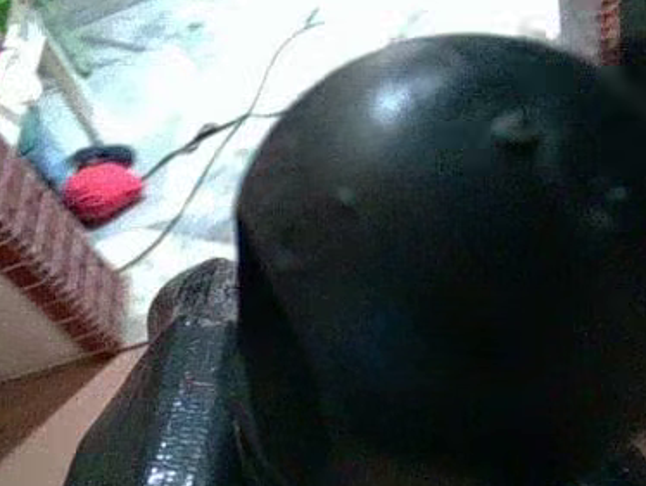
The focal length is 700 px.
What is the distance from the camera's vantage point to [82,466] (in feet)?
0.20

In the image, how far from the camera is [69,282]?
3.769ft

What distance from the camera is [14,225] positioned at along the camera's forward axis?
104.0cm

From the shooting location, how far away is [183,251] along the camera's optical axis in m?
1.39

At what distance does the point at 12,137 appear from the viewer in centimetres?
117.9

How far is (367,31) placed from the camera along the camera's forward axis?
166.9cm

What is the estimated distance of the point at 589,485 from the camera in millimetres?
64

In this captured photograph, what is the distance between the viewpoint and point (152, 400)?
0.06 meters

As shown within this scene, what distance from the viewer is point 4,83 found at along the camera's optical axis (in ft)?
4.01

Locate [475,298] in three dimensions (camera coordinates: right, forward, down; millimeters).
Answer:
(11, 53, 4)
